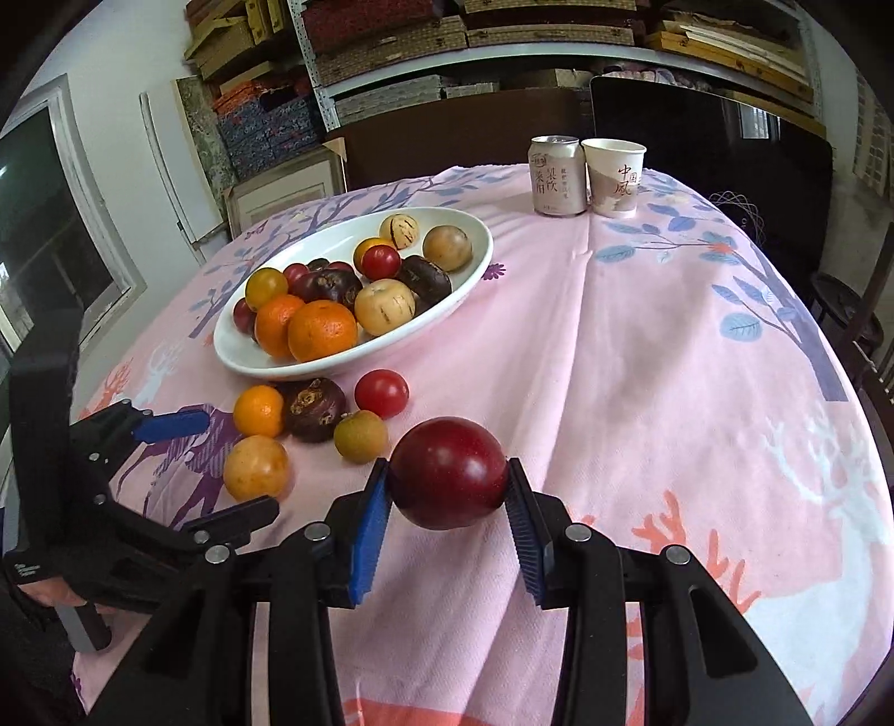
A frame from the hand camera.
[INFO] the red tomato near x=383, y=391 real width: 3 cm
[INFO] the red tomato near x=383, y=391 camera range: 18 cm
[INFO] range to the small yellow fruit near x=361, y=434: 17 cm
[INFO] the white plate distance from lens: 36 cm
